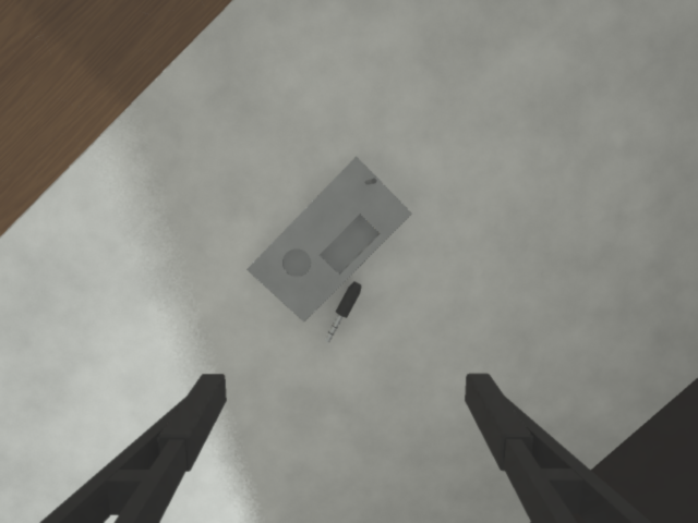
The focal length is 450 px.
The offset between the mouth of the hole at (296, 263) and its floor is 6 millimetres.
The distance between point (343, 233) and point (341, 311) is 72 millimetres.
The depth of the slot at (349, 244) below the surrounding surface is 10 millimetres.
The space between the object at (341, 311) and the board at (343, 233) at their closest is 7 millimetres.
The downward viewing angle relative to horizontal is 80°.
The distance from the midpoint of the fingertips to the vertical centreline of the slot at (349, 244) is 20 millimetres.
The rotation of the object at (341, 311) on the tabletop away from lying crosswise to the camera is 62°.
